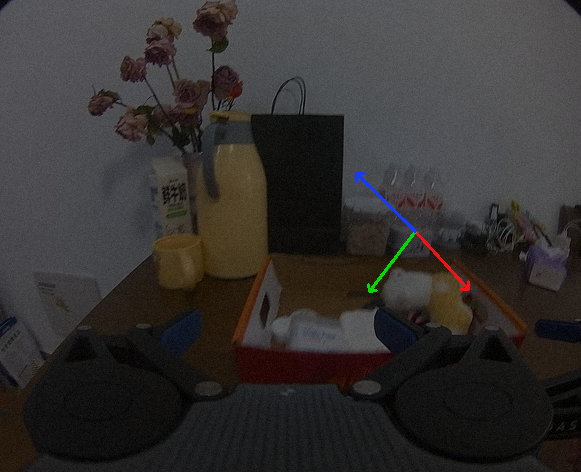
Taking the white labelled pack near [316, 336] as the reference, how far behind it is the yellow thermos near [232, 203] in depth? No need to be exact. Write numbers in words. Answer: Twenty centimetres.
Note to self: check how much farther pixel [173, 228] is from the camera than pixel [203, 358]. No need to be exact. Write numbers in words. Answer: Twenty-six centimetres.
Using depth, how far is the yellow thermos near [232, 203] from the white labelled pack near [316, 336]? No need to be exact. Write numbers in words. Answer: Twenty-nine centimetres.
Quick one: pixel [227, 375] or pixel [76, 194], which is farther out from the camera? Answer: Pixel [76, 194].
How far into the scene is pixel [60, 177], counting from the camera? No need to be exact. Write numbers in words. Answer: Sixty-nine centimetres.
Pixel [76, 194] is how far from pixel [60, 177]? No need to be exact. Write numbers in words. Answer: Eleven centimetres.
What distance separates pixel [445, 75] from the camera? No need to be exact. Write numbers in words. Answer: Sixty-one centimetres.
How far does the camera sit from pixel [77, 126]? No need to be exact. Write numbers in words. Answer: Sixty-four centimetres.
